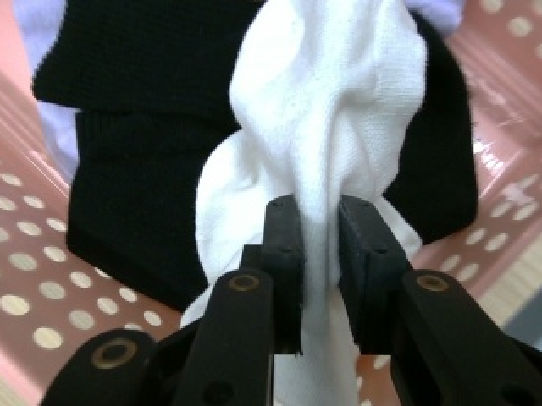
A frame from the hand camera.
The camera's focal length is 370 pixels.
Please tell me whether the spot at pixel (x=337, y=367) or the spot at pixel (x=102, y=83) is farther from the camera. the spot at pixel (x=102, y=83)
Locate the white knit fabric sock with one point. (x=326, y=109)
For this image, determine the depth of the spot at pixel (x=138, y=305). [inches] Round it. Don't use digits. six inches
For this image, determine the depth of the black ribbed sock at pixel (x=138, y=144). [inches] Round it. Don't use digits. six inches
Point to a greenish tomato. greenish tomato not found
